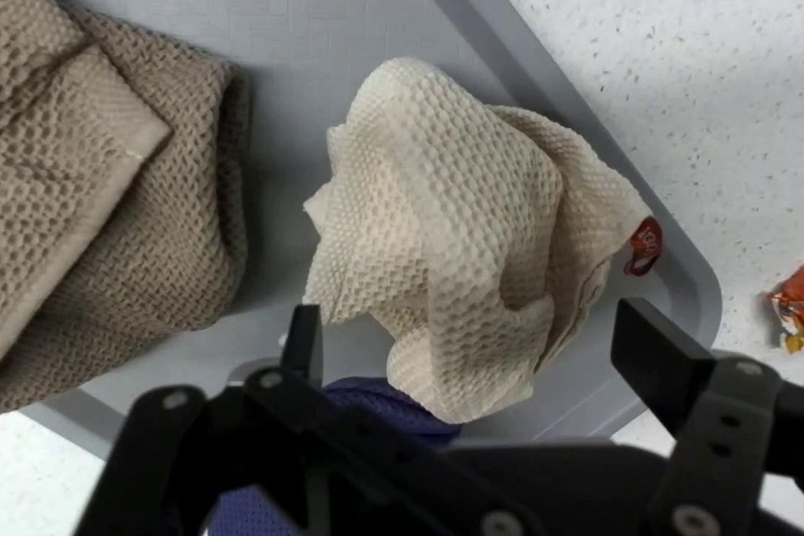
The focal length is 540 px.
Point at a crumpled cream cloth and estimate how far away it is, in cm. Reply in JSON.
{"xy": [457, 217], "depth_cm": 18.4}
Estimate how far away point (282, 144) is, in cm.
25.3
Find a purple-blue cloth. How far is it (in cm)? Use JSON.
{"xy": [398, 403], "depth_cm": 28.7}
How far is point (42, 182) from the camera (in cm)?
19.9
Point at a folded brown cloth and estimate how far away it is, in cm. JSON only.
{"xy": [107, 208], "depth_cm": 20.2}
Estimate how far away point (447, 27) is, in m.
0.239
